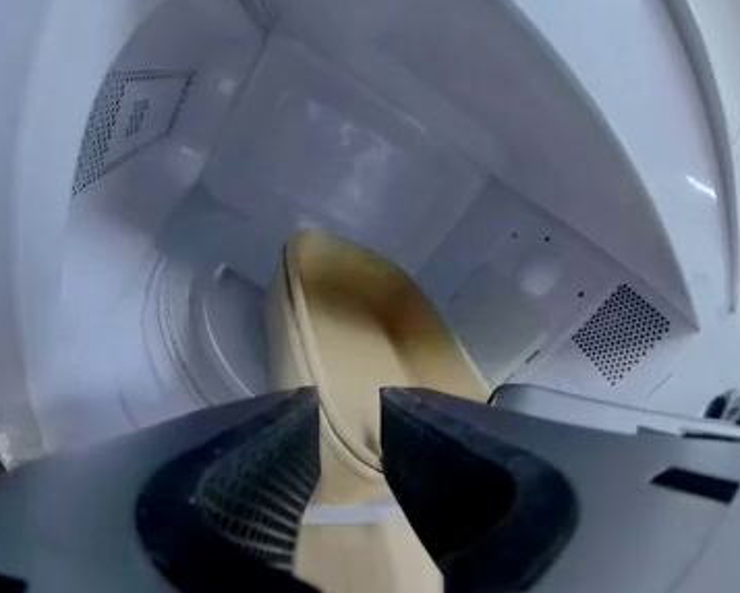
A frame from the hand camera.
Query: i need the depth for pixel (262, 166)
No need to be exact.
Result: 29 centimeters
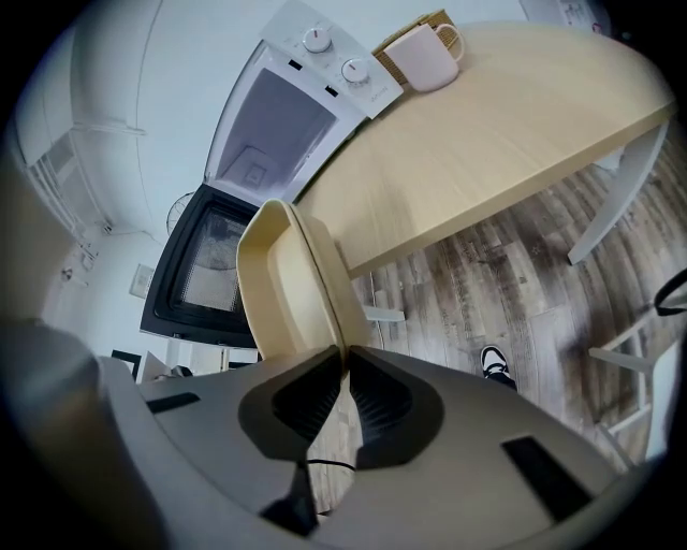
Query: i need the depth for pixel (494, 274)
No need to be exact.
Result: 61 centimeters
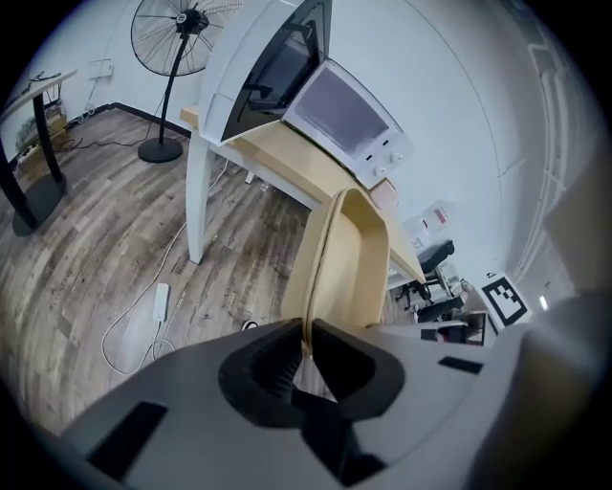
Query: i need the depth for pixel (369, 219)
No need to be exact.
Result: 17 centimeters
